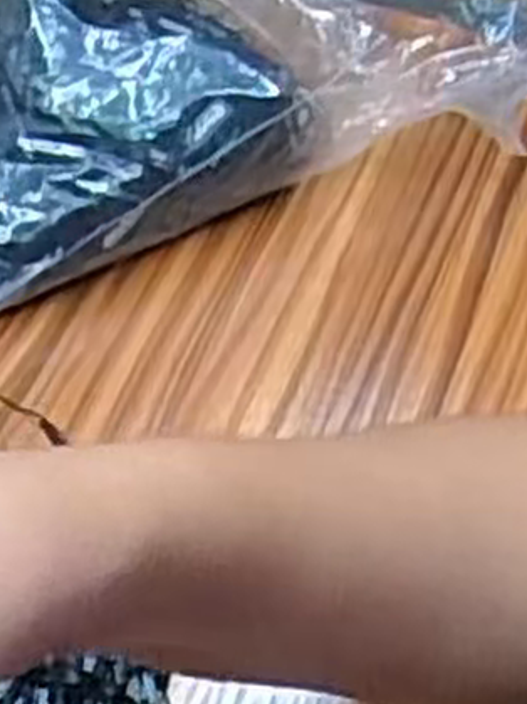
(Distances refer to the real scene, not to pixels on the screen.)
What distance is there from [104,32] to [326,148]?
0.12 meters

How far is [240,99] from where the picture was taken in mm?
536

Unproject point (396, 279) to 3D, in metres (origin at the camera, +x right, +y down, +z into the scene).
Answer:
(0.056, -0.031, 0.566)

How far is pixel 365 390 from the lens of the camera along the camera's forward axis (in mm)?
526

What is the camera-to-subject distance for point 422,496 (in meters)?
0.33

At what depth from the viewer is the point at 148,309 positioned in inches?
21.11

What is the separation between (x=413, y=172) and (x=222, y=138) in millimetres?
109

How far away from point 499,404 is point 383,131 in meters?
0.15

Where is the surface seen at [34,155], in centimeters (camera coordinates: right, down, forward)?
(-9.1, -7.8, 51.4)

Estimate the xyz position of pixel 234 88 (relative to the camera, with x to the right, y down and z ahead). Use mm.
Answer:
(-12, -108, 537)

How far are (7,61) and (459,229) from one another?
0.686ft

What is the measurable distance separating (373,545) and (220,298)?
24.3cm

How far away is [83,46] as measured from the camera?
527mm

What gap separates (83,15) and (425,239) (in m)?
0.18

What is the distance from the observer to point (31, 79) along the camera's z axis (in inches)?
20.72

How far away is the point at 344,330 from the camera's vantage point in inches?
21.41

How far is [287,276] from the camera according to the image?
0.56 meters

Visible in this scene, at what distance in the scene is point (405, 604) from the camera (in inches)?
12.75
